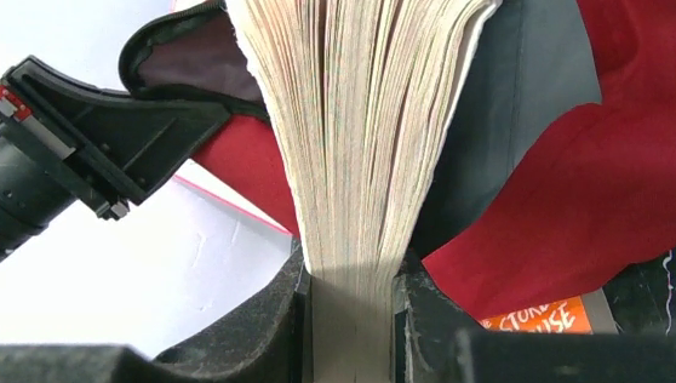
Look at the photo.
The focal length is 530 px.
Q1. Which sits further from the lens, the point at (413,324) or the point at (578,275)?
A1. the point at (578,275)

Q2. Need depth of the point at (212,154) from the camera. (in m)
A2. 0.364 metres

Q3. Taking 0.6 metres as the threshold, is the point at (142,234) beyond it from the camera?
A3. yep

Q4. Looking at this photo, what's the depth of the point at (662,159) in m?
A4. 0.260 metres

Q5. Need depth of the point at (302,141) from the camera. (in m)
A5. 0.101 metres

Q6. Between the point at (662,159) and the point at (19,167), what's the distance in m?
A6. 0.348 metres

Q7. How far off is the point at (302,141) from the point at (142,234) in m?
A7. 0.827 metres

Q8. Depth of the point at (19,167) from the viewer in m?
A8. 0.305 metres

